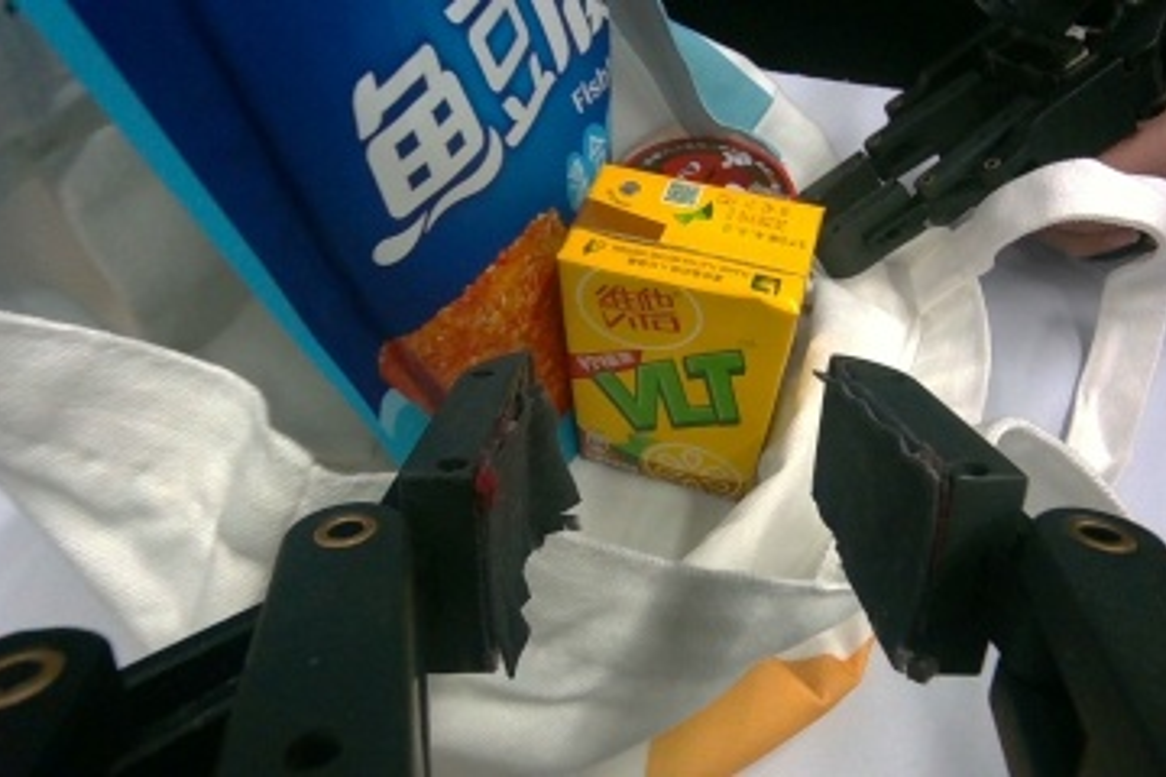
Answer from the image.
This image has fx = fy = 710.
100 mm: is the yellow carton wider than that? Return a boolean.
False

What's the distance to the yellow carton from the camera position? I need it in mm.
180

